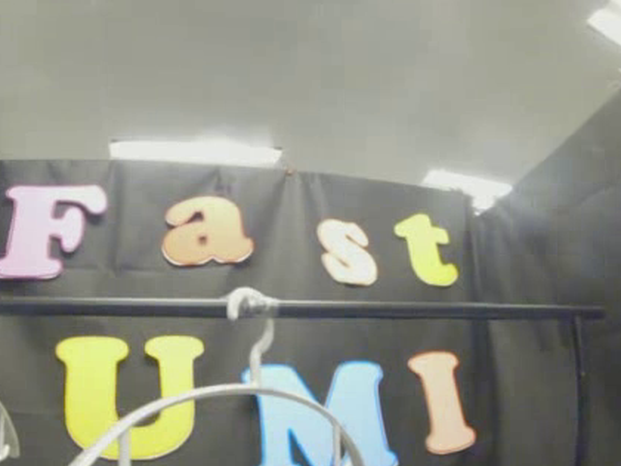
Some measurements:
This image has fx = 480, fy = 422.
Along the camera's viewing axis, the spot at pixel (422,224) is 151cm out.
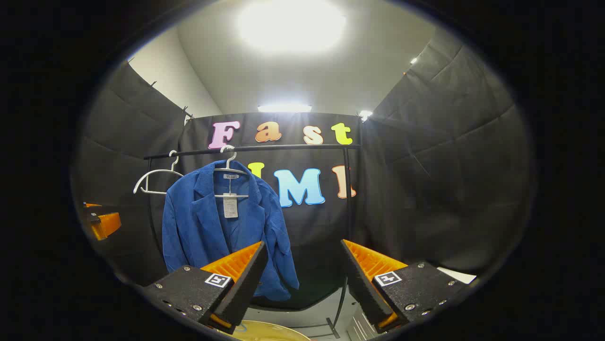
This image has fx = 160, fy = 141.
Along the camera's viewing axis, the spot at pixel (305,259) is 93cm out.
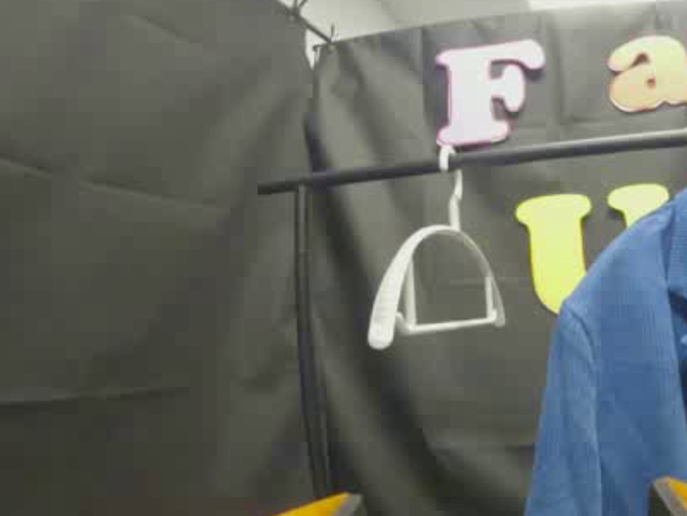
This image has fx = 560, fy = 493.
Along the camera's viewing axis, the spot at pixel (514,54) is 127cm out.
